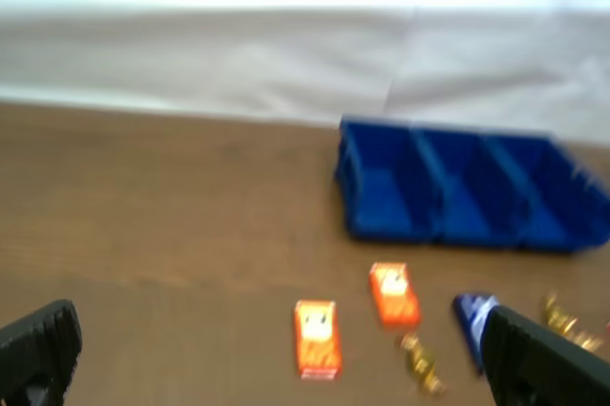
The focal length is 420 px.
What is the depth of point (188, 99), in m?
0.691
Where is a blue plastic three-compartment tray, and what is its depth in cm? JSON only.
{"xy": [481, 204], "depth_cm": 54.4}
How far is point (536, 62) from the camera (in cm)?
64.3
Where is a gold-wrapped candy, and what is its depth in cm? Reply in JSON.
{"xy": [559, 321], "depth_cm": 41.3}
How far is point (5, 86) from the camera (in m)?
0.682
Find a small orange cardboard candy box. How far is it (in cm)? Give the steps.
Position in the image: (319, 360)
Edges: (316, 301), (320, 378)
Size in the image = sqrt((320 - 316)**2 + (378 - 301)**2) = 77 px
True size ~ 7.1 cm
Distance = focal length * true size / size in the image = 420 * 7.1 / 77 = 38.7 cm
